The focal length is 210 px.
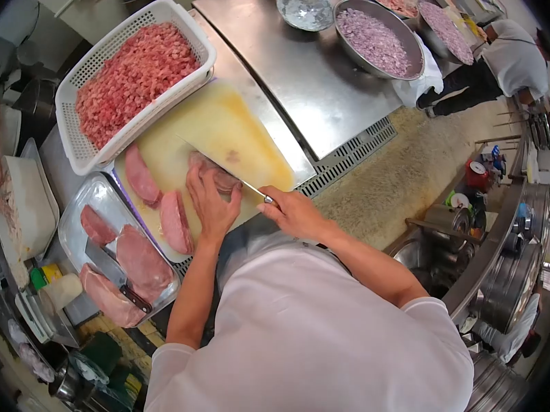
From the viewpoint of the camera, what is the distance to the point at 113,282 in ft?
1.597

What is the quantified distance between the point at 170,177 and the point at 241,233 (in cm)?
25.9

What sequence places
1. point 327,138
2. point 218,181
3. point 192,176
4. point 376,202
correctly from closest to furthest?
point 192,176
point 218,181
point 327,138
point 376,202

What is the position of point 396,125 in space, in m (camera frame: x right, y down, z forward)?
(1.011, -0.653, 1.435)

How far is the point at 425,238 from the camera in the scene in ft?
4.107

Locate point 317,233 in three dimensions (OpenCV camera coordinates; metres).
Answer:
(0.076, 0.048, 0.367)

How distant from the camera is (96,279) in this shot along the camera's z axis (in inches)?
18.38

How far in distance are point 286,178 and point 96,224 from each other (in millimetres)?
553

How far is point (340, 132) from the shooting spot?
52.3 cm

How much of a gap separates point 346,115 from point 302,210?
1.076 feet

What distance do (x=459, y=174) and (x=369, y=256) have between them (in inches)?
86.31

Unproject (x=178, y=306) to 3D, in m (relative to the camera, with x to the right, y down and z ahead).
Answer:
(-0.192, 0.207, 0.360)

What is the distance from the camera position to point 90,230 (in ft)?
1.437

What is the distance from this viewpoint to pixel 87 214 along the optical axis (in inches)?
17.33

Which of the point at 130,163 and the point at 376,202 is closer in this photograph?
the point at 130,163

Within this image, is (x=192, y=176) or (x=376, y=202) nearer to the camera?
(x=192, y=176)

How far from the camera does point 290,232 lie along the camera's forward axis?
0.379m

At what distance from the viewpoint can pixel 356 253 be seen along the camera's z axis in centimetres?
34.7

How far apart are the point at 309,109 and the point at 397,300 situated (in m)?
0.491

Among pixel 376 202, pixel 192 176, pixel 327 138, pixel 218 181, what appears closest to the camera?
pixel 192 176

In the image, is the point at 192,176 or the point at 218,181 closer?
the point at 192,176

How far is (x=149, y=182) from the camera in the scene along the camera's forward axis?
44.6cm

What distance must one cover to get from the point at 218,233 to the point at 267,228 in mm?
170
